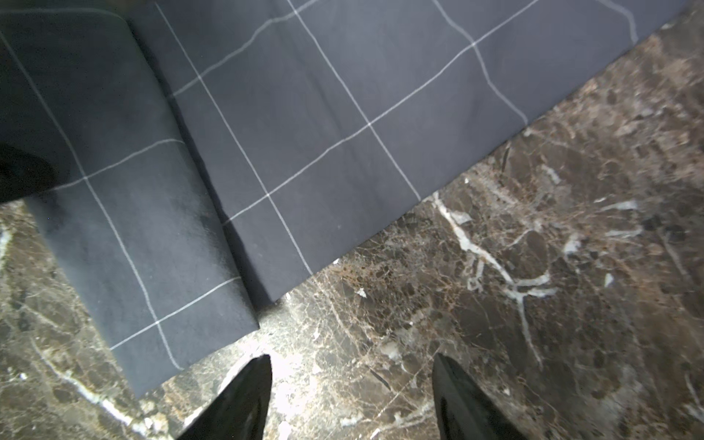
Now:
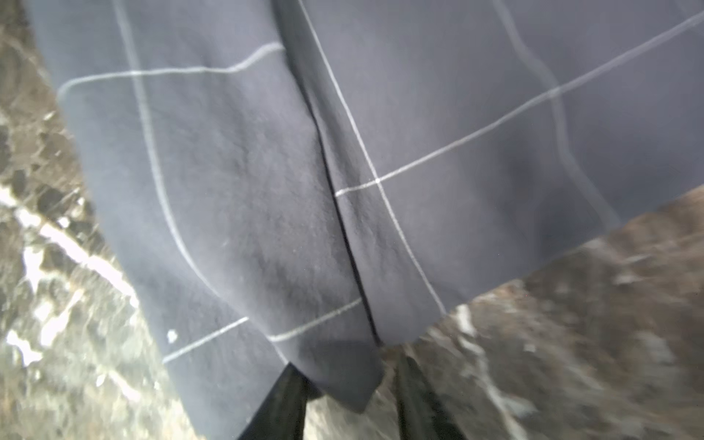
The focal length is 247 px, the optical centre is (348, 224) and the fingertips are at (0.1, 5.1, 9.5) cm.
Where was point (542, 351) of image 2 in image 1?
[473, 182]
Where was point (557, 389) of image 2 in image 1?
[485, 205]
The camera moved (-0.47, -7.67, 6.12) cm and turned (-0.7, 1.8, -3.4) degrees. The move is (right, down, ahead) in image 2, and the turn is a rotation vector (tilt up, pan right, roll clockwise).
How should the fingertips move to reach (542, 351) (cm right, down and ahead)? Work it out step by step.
Same point in image 1: (473, 182)
Lens distortion: small, but non-square pixels can throw off triangulation
Depth ≈ 11.1 cm
Right of the camera ≈ 8.8 cm
Down from the camera ≈ 5.3 cm
Offset = (right, down, depth) − fingertips = (8.8, 5.3, 11.1) − (0.1, 5.1, 9.5) = (8.7, 0.2, 1.6) cm
Would closing now pinch that exact spot? no
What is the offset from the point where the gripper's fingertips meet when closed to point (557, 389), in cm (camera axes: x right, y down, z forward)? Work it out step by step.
Same point in image 1: (485, 205)
Lens distortion: small
With the camera's turn undone = (485, 205) rotated by (0.7, -1.8, 3.4) degrees = (476, 210)
Disparity in y = 210 − 389 = -179 px
Pixels from centre = 210 − 224 = -14 px
Depth = (focal length × move down − pixels from centre × move ahead) / disparity = (247 × (-7.67) − (-14) × 6.12) / (-179) = (-1894.49 − (-85.68)) / (-179) = -1808.81 / (-179) = 10.1 cm
Right of the camera ≈ 8.6 cm
Down from the camera ≈ 6.3 cm
Offset = (right, down, depth) − fingertips = (8.6, 6.3, 10.1) − (0.1, 5.1, 9.5) = (8.5, 1.2, 0.6) cm
Would closing now pinch that exact spot? no
